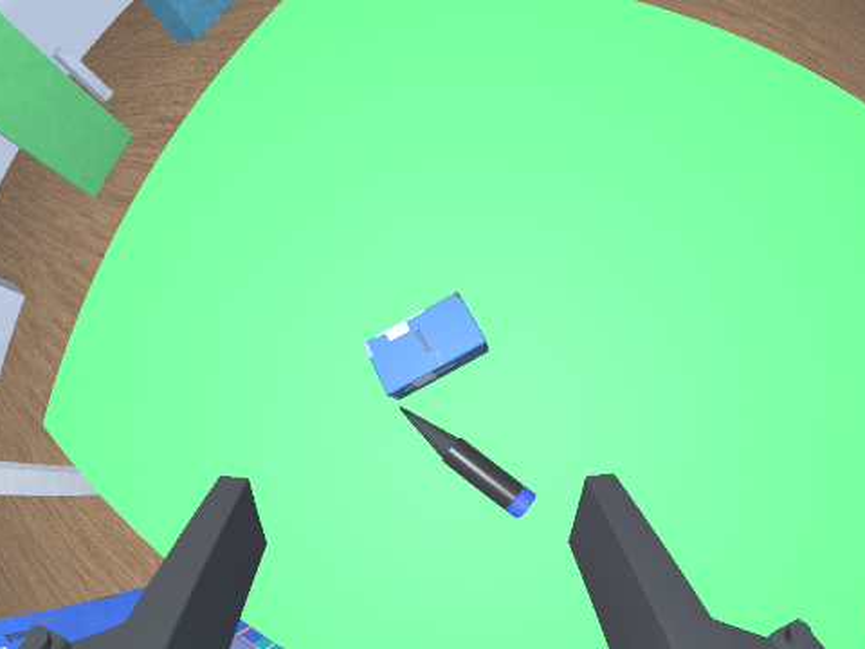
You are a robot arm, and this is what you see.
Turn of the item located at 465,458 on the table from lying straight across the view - 39°
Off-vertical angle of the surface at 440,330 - 90°
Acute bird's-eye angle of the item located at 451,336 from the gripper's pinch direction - 26°
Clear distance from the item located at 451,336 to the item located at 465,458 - 5 mm
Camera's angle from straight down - 18°
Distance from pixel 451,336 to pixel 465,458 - 70 mm
